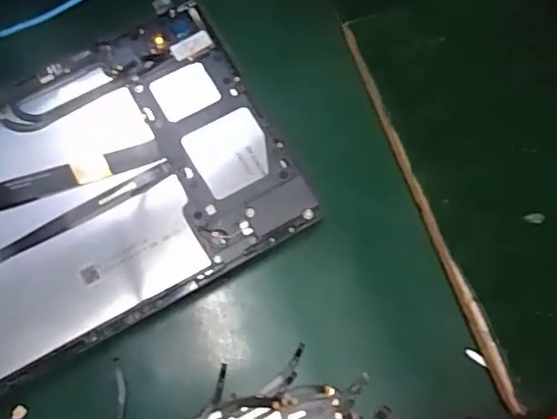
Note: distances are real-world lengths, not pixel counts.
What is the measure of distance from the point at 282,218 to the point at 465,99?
0.456ft

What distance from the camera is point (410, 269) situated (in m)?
0.337

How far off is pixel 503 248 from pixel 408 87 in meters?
0.110

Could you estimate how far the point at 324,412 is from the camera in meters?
0.302

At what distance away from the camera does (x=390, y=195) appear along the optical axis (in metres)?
0.349

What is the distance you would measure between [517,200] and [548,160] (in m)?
0.029

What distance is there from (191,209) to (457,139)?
164 millimetres

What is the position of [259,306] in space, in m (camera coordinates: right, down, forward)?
(-0.011, 0.053, 0.318)

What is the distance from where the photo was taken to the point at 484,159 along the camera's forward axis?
13.47 inches

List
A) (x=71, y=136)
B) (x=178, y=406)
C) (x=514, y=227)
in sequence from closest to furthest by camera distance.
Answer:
(x=178, y=406) → (x=514, y=227) → (x=71, y=136)

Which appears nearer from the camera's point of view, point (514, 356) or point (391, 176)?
point (514, 356)

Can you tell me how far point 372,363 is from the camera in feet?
1.037

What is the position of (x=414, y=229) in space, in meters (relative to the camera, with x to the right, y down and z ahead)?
(0.078, 0.012, 0.342)

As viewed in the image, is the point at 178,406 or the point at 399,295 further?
the point at 399,295

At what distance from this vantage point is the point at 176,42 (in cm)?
33.1

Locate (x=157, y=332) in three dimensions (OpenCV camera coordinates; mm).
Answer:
(-65, 66, 311)

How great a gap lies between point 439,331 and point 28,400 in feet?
0.729

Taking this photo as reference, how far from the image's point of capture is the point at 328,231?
0.347 m

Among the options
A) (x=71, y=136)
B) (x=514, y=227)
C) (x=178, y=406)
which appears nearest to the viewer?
(x=178, y=406)

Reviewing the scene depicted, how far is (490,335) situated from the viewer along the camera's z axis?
0.308 metres

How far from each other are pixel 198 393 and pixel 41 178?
141mm

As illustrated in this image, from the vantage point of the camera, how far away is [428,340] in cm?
32.3
